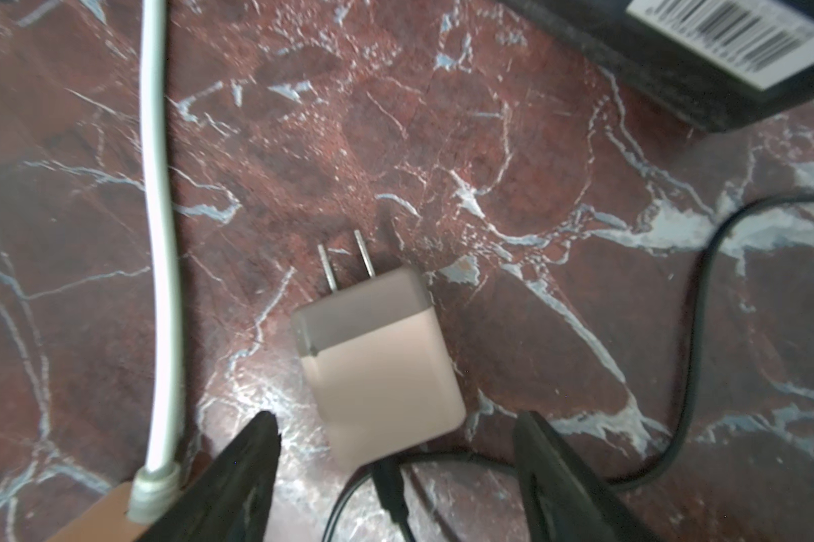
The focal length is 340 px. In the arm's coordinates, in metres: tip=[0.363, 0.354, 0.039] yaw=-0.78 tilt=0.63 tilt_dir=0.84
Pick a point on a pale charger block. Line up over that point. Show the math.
Pale charger block: pixel (375, 356)
Where the gripper would land: (397, 426)
Error right in the picture ≈ -0.006 m
Error up in the picture ≈ 0.018 m
Picture right, in the arm's axes = (cos(yaw), sin(yaw)) = (cos(-0.78), sin(-0.78)) = (0.711, -0.703)
Picture up, in the arm's axes = (-sin(yaw), cos(yaw)) = (0.703, 0.711)
Move = error right × picture right + error up × picture up = -0.006 × (0.711, -0.703) + 0.018 × (0.703, 0.711) = (0.008, 0.017) m
Goal = tip + move = (0.363, 0.354) + (0.008, 0.017) = (0.371, 0.371) m
Length of the move = √(0.008² + 0.017²) = 0.019 m
Lined up before moving (within 0.02 m)? 0.019 < 0.02, so yes
